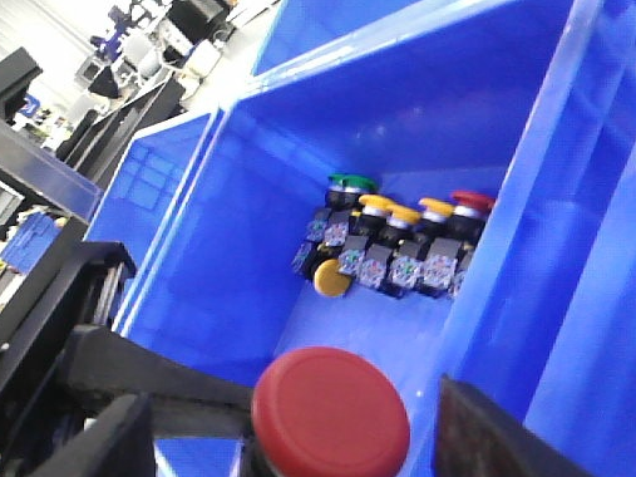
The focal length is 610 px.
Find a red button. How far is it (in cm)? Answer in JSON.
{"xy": [328, 413], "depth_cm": 14.1}
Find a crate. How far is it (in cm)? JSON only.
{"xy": [508, 87], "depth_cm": 38.6}
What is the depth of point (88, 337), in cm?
18.9
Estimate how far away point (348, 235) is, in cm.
57.3
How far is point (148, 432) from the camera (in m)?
0.113
